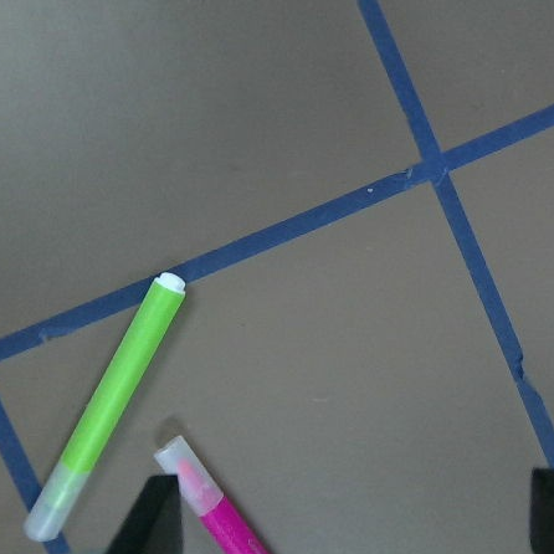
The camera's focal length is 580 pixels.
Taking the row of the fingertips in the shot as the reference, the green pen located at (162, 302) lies above it.
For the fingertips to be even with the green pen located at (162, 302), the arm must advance 106 mm.
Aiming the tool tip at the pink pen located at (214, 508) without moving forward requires 56 mm left and 61 mm down.
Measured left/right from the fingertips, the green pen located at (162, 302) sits 79 mm left.
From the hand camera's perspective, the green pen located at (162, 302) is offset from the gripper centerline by 35 mm up.
